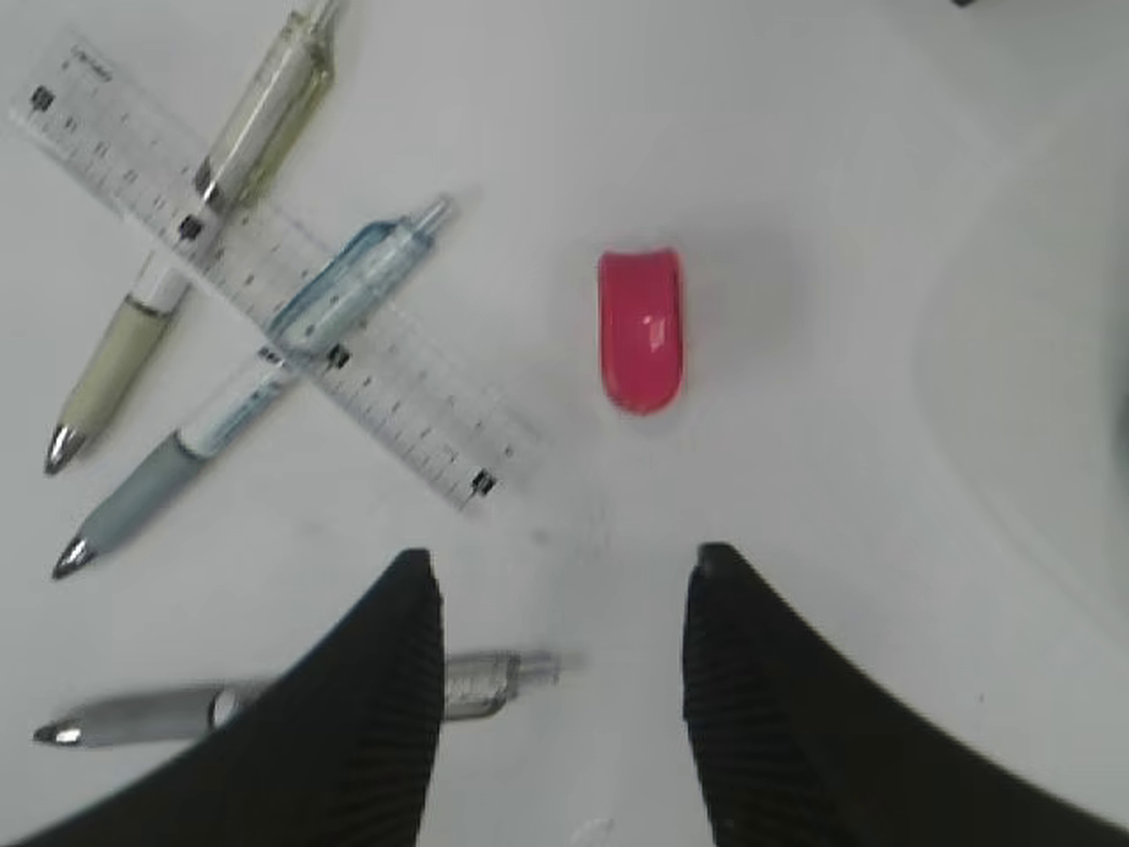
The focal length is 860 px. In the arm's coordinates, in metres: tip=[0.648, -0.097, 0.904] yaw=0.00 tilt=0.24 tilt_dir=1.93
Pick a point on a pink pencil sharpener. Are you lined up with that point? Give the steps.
Pink pencil sharpener: at (641, 330)
Spot straight below the gripper: (588, 400)
Gap right in the picture ~ 0.013 m
Gap up in the picture ~ 0.023 m
Picture right, in the arm's axes = (cos(yaw), sin(yaw)) = (cos(0.00), sin(0.00)) = (1.000, 0.000)
Picture up, in the arm's axes = (-sin(yaw), cos(yaw)) = (0.000, 1.000)
Move = gap right * picture right + gap up * picture up = 0.013 * (1.000, 0.000) + 0.023 * (0.000, 1.000) = (0.013, 0.023) m
Target = tip + move = (0.648, -0.097) + (0.013, 0.023) = (0.661, -0.074) m
Length of the move = sqrt(0.013**2 + 0.023**2) = 0.026 m
Lined up (within 0.02 m)? 0.026 >= 0.02, so no
